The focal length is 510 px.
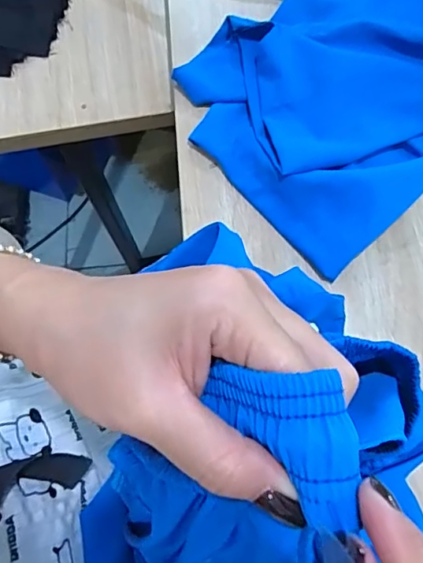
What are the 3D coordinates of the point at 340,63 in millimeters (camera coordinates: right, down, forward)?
(116, -195, 427)

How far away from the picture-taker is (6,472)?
12.88 inches

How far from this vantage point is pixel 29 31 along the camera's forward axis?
52.0 centimetres

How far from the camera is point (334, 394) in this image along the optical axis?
0.162 metres

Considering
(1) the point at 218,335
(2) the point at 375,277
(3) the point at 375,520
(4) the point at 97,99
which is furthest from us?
(4) the point at 97,99

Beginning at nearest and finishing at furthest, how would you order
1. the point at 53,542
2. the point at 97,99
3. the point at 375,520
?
the point at 375,520 < the point at 53,542 < the point at 97,99

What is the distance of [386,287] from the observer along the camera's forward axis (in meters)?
0.407

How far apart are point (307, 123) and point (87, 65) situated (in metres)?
0.265

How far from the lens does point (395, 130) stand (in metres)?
0.416

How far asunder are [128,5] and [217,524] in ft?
1.825

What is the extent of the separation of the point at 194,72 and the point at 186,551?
0.389 metres

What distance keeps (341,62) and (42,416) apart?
0.376 m

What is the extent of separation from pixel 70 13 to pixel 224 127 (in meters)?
0.257

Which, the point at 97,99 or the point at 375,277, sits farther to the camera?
the point at 97,99

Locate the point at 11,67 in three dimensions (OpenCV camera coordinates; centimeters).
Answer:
(-20.9, -22.5, 52.5)

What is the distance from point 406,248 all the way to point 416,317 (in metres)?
0.058

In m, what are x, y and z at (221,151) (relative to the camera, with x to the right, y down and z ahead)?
(0.010, -0.116, 0.441)

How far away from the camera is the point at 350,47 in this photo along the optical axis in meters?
0.428

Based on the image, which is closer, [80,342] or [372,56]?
[80,342]

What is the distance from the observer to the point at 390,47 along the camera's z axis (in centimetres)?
42.1

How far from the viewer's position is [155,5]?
1.828 ft

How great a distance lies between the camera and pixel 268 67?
1.434 ft

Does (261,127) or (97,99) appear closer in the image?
(261,127)
